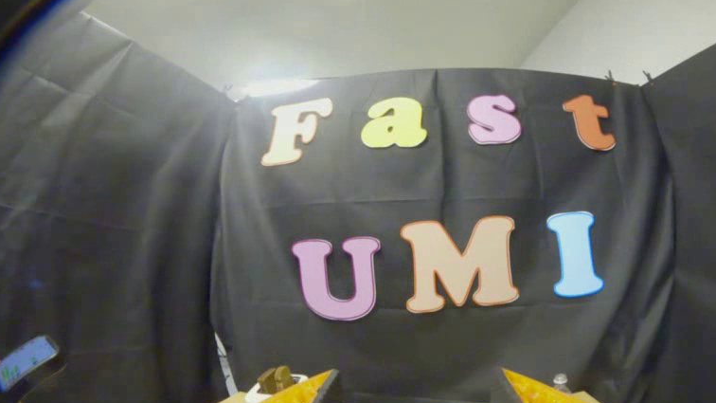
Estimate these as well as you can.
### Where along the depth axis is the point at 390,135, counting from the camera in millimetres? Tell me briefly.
Somewhere near 1103 mm.

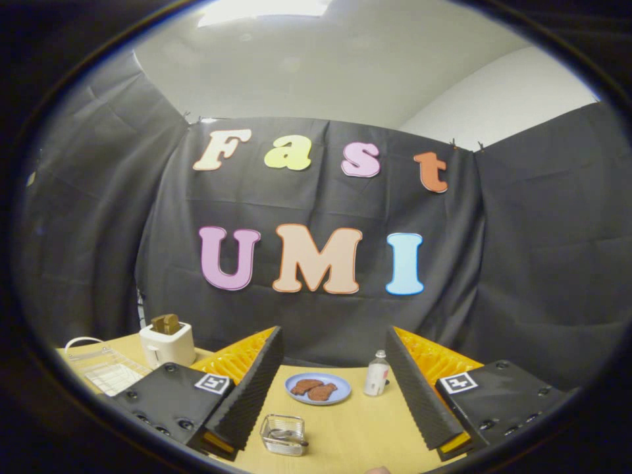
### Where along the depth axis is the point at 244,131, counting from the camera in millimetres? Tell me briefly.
Somewhere near 1043 mm.

